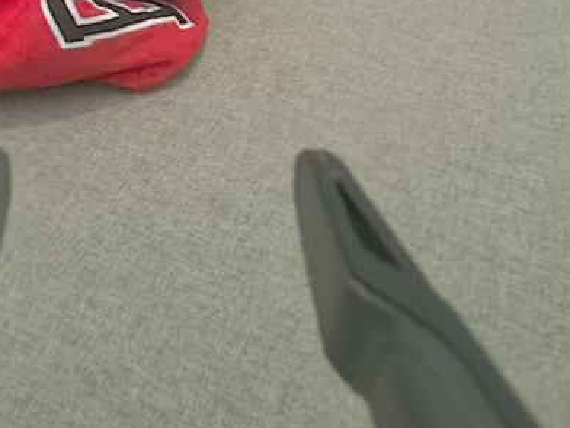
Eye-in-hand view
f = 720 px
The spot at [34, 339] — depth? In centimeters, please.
The camera is 19.2 centimeters from the spot at [34, 339].

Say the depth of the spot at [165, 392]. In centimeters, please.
I'd estimate 19.0 centimeters.

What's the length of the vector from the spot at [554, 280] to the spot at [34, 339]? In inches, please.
6.0 inches

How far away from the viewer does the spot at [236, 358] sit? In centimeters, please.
19.8 centimeters or so.

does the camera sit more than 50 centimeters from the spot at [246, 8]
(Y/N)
N

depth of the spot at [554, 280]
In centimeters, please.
Roughly 23.0 centimeters.

